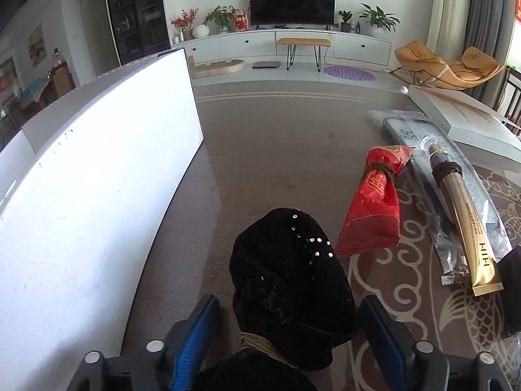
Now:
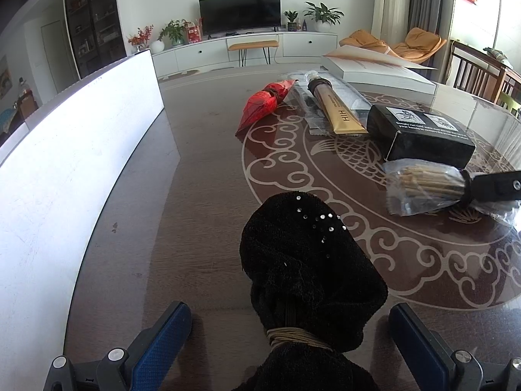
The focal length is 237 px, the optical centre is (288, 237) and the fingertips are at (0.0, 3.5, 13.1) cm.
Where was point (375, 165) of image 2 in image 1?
[497, 343]
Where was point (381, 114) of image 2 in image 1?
out of view
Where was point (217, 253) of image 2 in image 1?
out of view
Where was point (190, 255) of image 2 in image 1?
out of view
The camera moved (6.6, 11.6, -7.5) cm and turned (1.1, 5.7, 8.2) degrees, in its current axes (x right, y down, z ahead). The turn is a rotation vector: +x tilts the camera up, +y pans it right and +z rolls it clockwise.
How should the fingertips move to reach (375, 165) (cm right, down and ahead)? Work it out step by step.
In image 1: (497, 343)
Lens distortion: too large to triangulate
Depth by eye: about 18.8 cm
Right of the camera: about 7.5 cm
Down from the camera: about -6.2 cm
Offset = (right, down, depth) - fingertips = (7.5, -6.2, 18.8) - (0.0, 3.5, 13.1) = (7.5, -9.7, 5.7) cm
Is that point where the fingertips would close? no
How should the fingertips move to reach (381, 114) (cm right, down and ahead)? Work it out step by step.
In image 1: out of view, so can't triangulate
Depth by eye: about 18.3 cm
Right of the camera: about 8.5 cm
Down from the camera: about -11.2 cm
Offset = (right, down, depth) - fingertips = (8.5, -11.2, 18.3) - (0.0, 3.5, 13.1) = (8.5, -14.7, 5.2) cm
Is that point where the fingertips would close? no
